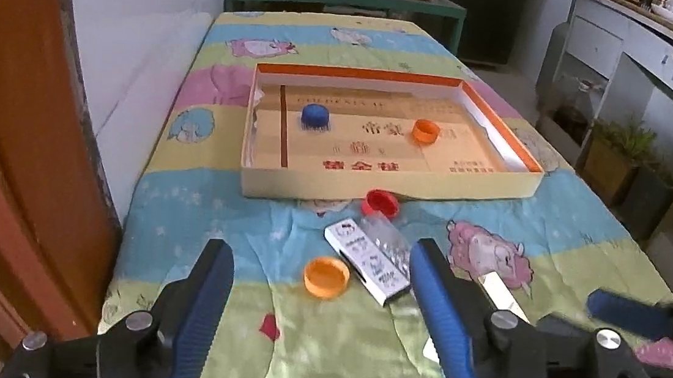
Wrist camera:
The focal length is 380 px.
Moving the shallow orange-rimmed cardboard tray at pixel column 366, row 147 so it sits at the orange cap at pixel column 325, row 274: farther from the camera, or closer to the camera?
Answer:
closer
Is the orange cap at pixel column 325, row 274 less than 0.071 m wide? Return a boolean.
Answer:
true
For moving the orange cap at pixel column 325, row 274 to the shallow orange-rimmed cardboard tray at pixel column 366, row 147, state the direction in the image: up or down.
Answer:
up
